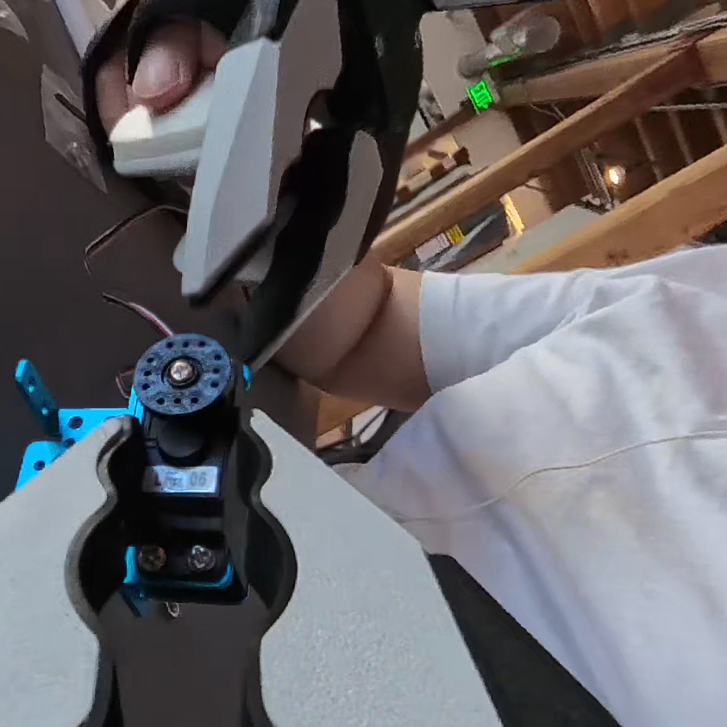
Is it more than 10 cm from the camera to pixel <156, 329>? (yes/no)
Yes
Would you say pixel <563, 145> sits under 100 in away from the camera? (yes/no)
No
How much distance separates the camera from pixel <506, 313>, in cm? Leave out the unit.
46.9
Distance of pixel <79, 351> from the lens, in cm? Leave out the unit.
24.7
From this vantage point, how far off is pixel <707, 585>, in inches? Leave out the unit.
11.7
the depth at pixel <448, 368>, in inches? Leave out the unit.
18.9
